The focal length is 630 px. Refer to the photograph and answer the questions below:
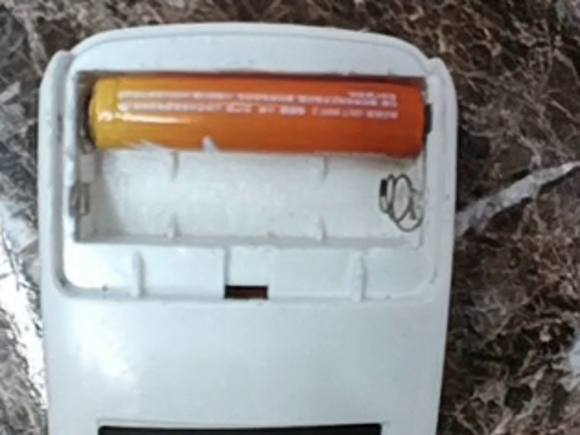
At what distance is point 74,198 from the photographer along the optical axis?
0.248 feet

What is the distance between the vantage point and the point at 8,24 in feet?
0.319

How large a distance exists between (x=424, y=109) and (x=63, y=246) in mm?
50

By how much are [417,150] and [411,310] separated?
0.067 feet

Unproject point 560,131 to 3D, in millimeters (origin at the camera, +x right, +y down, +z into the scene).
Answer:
(51, -16, 112)

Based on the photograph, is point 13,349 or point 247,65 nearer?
point 247,65

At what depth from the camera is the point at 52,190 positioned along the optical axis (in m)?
0.075

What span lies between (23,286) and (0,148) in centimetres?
2.4

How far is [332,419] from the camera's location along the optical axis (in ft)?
0.257

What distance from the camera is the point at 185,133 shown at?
0.250 feet

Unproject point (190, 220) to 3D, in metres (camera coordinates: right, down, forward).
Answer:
(-0.013, 0.000, 0.079)

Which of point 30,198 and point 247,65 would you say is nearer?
point 247,65

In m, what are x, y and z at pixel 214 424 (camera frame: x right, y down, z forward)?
(-0.009, 0.026, 0.077)

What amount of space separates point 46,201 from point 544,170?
0.283 ft

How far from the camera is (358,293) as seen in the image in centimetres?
7.9

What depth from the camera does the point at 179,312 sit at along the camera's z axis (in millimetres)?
76

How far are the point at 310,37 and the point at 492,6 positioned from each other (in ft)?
0.156

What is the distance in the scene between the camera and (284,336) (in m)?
0.078

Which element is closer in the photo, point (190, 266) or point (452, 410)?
point (190, 266)

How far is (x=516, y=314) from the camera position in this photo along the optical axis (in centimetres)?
11.2

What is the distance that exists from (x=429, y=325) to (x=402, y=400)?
0.010m
